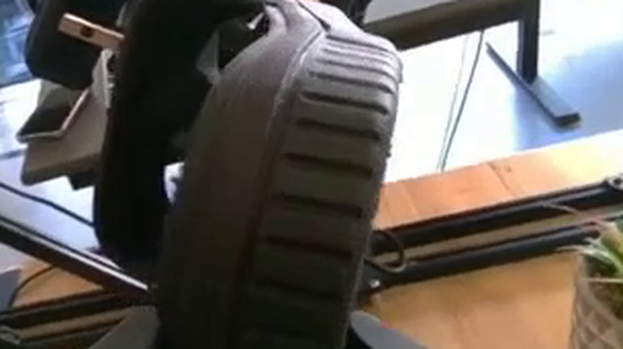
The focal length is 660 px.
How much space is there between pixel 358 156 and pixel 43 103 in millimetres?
1100

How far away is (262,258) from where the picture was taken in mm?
88

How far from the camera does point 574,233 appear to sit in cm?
73.3

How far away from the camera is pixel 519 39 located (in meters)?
2.962

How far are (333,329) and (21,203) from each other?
25.74 inches

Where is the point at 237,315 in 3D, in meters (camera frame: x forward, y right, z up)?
(0.088, -0.010, -0.019)

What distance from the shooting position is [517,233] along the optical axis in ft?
2.461

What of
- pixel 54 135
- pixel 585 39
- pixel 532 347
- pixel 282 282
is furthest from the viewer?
pixel 585 39

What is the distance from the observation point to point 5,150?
2921mm

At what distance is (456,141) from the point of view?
2657 mm

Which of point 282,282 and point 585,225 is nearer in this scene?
point 282,282

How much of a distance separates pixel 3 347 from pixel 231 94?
0.671 m

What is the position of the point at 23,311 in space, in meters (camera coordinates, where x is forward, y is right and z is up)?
(0.703, -0.327, -0.155)

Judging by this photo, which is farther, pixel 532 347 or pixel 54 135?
pixel 54 135

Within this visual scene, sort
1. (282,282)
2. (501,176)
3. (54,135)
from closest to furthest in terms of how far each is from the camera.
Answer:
(282,282) → (501,176) → (54,135)

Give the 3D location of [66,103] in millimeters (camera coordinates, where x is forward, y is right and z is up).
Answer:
(1065, -408, 121)

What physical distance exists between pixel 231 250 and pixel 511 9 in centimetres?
99.6

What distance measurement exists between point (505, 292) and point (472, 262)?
4.7 centimetres

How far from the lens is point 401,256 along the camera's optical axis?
730 mm

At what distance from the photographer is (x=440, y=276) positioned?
718 millimetres

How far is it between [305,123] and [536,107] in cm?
283.5

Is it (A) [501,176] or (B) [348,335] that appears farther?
(A) [501,176]

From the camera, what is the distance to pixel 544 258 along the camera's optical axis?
725 millimetres
